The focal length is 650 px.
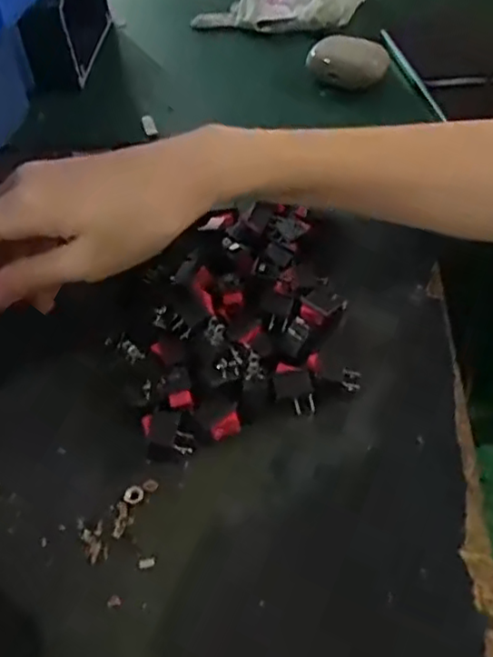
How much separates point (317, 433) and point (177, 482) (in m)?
0.068

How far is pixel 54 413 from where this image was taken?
330 mm

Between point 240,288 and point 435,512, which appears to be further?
point 240,288

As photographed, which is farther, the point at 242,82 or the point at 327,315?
the point at 242,82

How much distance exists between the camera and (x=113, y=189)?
29.0 centimetres

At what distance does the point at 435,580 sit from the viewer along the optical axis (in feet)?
0.856

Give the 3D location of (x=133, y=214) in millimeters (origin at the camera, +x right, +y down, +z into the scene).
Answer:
(-50, -51, 292)

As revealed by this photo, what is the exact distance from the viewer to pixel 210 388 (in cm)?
31.2

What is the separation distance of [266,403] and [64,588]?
0.119 m

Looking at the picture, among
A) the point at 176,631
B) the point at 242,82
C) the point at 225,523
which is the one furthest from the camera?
the point at 242,82

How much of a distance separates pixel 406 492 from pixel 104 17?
1.559 ft

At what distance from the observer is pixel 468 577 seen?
261mm

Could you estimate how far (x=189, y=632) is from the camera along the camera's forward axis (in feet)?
0.848

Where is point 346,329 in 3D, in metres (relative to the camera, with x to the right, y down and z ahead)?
(0.051, 0.000, 0.336)

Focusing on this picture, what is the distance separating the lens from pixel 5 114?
0.465 m

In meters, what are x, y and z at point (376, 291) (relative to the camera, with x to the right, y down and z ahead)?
(0.071, -0.020, 0.357)

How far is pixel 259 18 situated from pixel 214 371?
35.4 centimetres

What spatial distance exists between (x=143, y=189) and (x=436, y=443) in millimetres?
176

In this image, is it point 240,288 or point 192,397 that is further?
point 240,288

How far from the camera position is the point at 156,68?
1.706ft

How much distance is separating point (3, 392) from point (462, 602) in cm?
24.0

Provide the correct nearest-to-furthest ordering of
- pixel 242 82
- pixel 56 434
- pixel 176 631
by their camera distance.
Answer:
pixel 176 631
pixel 56 434
pixel 242 82

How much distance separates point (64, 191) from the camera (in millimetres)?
287
